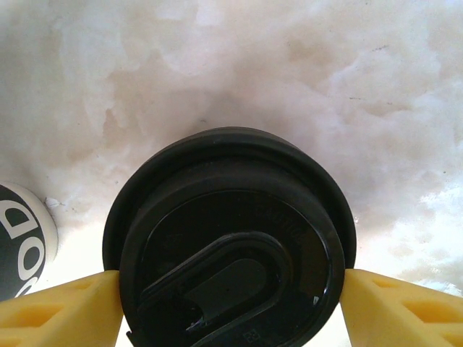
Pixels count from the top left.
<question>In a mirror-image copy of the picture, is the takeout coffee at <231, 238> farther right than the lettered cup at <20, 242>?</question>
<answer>no</answer>
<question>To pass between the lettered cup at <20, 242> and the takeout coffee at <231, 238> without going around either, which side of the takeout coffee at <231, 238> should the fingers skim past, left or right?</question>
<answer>left</answer>
